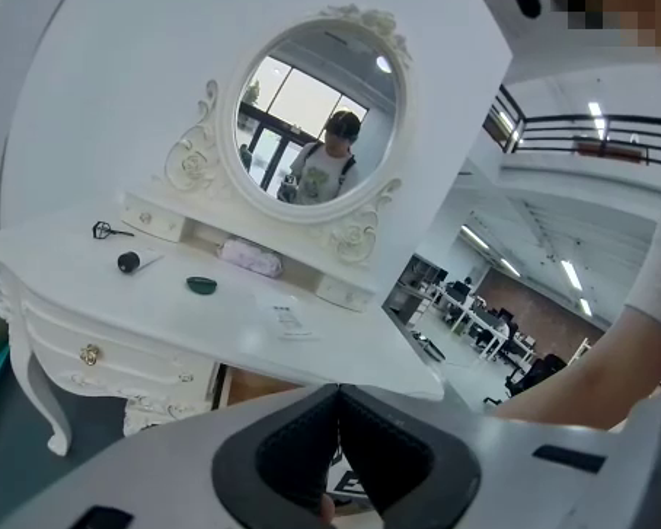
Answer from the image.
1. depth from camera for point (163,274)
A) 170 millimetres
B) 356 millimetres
B
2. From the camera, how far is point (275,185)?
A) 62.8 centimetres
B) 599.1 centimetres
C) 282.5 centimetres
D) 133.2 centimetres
A
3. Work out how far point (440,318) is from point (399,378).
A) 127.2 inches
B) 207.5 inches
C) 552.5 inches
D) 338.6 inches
B
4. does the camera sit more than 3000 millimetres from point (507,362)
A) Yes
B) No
A
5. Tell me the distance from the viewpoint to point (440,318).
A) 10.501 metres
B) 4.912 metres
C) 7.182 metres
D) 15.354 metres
B
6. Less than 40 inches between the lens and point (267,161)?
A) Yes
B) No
A
